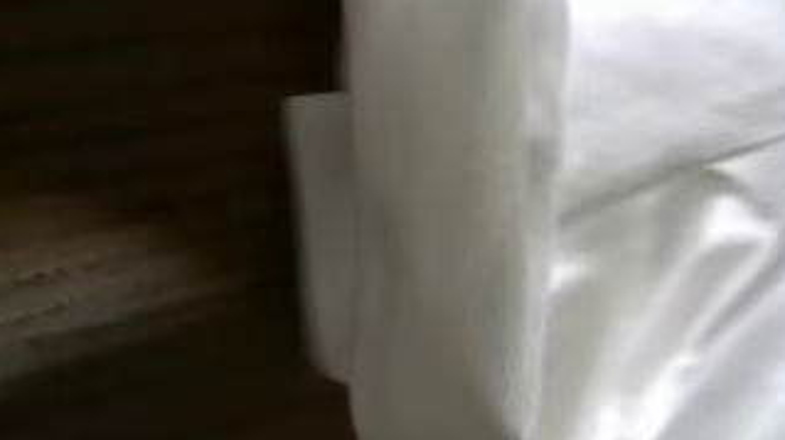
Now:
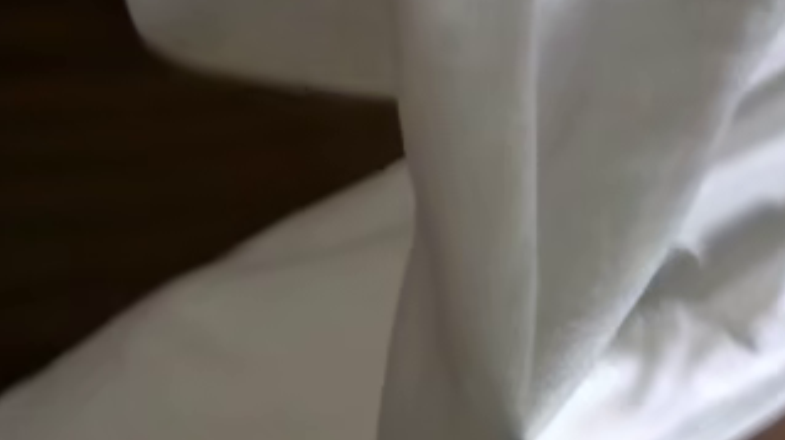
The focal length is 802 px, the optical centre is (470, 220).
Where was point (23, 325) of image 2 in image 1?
out of view
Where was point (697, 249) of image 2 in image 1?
out of view
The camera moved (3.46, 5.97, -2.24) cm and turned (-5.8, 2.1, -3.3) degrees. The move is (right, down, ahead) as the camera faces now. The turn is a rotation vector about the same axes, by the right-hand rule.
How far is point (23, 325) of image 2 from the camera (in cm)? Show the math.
Same point in image 1: out of view, so can't triangulate
Depth ≈ 16.9 cm
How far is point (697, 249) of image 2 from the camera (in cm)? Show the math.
Same point in image 1: out of view, so can't triangulate
Depth ≈ 29.8 cm
